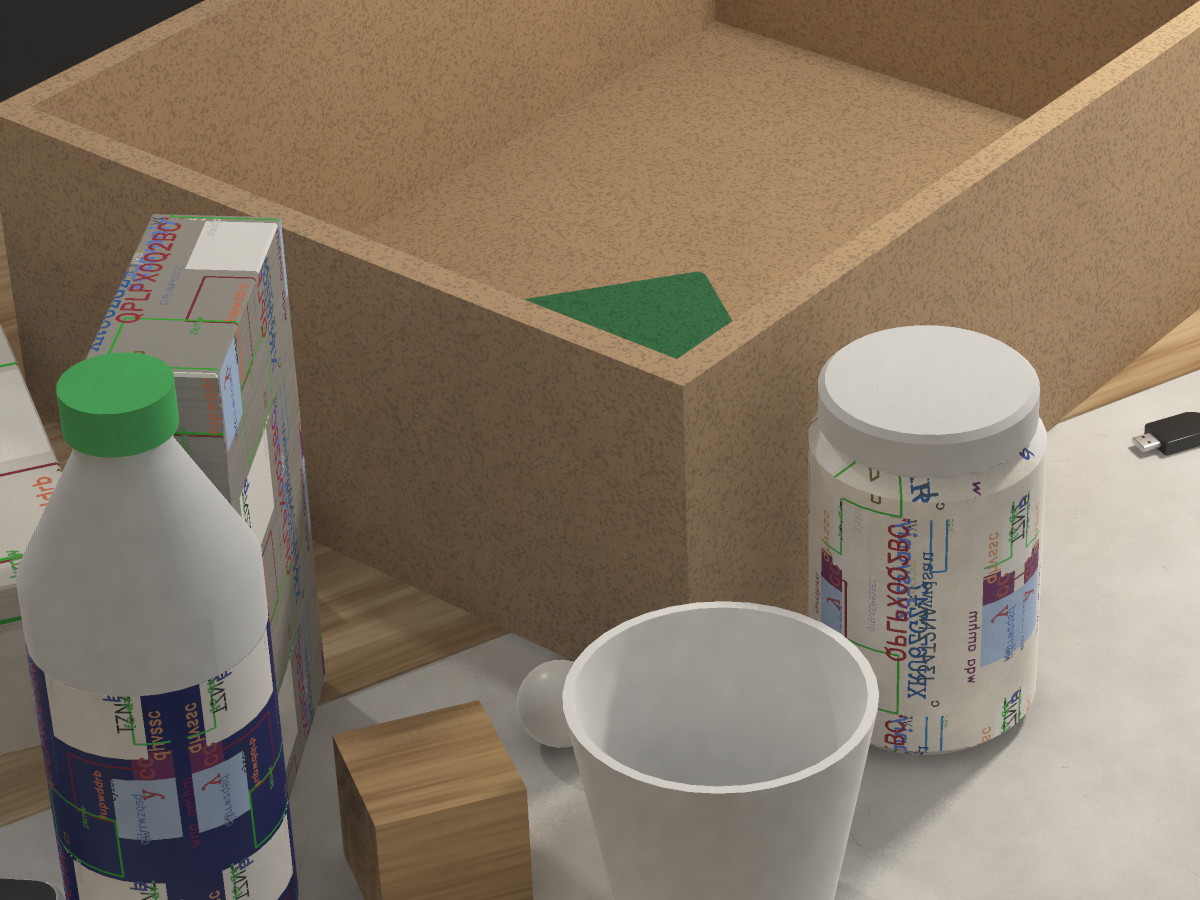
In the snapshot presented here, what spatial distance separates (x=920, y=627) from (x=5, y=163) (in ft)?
1.205

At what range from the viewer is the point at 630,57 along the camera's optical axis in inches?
54.97

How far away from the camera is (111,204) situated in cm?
110.8

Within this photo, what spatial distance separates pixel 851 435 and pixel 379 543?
0.664 feet

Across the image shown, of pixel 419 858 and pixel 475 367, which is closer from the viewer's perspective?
pixel 419 858

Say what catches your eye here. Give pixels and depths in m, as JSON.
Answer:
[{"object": "block", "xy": [433, 809], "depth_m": 0.930}, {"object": "plug", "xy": [1171, 434], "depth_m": 1.148}]

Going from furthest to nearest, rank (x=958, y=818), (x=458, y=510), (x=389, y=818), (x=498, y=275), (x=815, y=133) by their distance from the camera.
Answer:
1. (x=815, y=133)
2. (x=498, y=275)
3. (x=458, y=510)
4. (x=958, y=818)
5. (x=389, y=818)

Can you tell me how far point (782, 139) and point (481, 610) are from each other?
33.8 cm

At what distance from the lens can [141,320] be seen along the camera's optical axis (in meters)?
0.915

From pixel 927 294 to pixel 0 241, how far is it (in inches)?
16.31

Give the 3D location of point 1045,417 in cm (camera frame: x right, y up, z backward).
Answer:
(15.5, 1.1, -115.7)

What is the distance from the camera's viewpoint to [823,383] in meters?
0.975

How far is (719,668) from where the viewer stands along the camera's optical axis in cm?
95.6

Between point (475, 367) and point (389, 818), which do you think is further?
point (475, 367)

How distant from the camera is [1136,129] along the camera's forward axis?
114.0 centimetres

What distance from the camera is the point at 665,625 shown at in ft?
3.111

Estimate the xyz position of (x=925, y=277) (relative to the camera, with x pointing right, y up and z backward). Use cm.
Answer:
(10.3, 5.5, -105.8)

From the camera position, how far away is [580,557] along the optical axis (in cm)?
103.2
